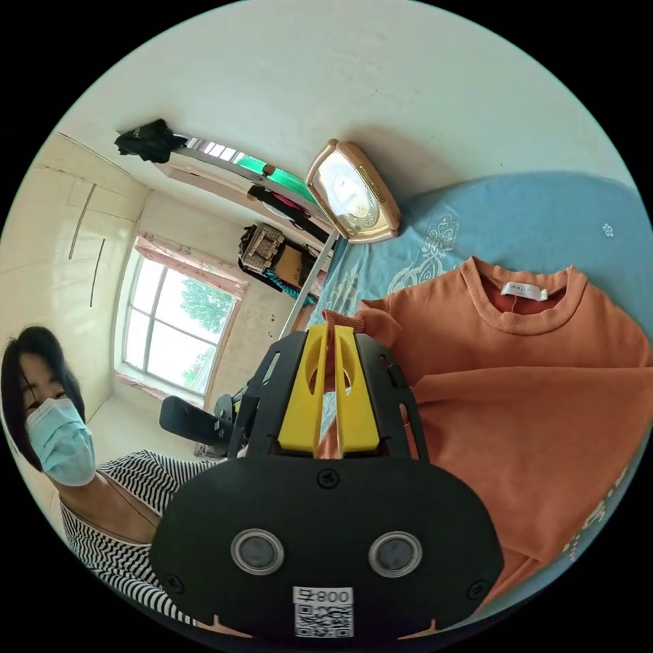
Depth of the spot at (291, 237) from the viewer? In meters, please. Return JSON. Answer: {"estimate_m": 2.431}
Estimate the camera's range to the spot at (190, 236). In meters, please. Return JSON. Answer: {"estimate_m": 2.578}
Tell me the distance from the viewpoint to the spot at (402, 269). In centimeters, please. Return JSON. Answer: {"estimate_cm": 55.8}
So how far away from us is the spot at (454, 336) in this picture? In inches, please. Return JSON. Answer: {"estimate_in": 13.0}
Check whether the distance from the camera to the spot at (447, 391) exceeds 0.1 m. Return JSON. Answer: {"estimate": true}
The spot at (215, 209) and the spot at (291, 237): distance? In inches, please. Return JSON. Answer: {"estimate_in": 59.1}
